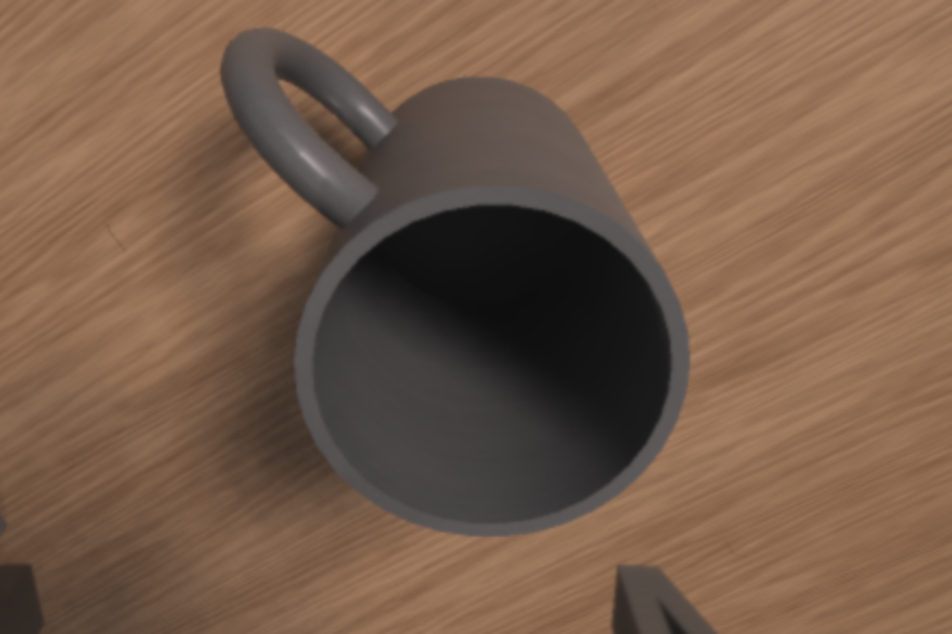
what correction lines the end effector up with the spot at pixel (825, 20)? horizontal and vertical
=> 0.108 meters to the right / 0.035 meters up.
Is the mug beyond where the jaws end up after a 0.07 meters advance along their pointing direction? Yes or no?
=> Yes.
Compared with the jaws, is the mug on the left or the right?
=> Right.
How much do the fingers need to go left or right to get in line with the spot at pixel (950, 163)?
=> 0.148 meters to the right.
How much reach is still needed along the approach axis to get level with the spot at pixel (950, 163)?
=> 0.175 meters.
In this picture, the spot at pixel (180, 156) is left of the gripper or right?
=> Left.
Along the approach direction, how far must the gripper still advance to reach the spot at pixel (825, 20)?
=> 0.175 meters.
